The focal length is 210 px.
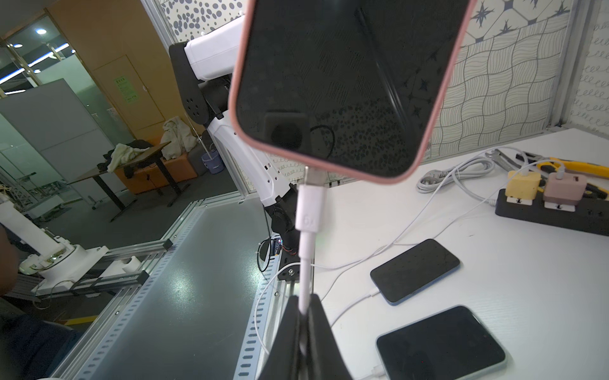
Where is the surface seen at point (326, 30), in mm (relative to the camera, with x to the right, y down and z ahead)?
(8, -46, 68)

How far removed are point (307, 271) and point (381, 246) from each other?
1.398ft

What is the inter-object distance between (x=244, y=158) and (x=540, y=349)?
19.85 inches

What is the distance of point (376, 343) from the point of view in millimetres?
322

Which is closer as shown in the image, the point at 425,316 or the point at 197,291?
the point at 425,316

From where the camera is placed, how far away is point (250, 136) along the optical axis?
7.3 cm

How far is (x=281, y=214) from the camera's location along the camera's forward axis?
45.8 cm

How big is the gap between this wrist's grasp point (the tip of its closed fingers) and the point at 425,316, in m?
0.340

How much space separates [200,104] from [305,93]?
0.370m

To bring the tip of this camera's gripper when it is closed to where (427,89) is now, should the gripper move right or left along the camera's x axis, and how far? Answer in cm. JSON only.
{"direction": "right", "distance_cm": 4.2}

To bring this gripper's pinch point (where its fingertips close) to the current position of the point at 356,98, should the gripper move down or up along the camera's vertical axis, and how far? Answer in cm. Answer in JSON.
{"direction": "up", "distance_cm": 7.8}

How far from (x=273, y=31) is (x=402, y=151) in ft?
0.187

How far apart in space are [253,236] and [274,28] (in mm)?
607

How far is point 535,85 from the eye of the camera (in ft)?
1.968

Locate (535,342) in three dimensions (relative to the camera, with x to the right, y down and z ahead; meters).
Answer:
(0.301, 0.188, 0.274)

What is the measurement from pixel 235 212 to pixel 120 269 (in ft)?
1.289

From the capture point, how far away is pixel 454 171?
526 mm

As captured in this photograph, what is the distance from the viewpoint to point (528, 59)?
1.871 feet

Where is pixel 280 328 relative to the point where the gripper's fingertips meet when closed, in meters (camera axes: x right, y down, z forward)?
(-0.008, -0.005, -0.022)

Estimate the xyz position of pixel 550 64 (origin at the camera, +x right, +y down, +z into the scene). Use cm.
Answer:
(67.2, -30.4, 57.3)

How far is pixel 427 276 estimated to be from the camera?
1.228 ft

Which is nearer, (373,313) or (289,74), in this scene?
(289,74)

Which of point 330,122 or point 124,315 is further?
point 124,315

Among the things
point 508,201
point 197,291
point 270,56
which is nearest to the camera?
point 270,56

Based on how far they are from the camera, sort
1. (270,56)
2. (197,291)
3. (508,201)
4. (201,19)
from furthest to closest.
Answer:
(201,19), (197,291), (508,201), (270,56)

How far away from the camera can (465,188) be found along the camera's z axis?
1.603 ft

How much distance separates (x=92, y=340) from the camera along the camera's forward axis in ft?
1.664
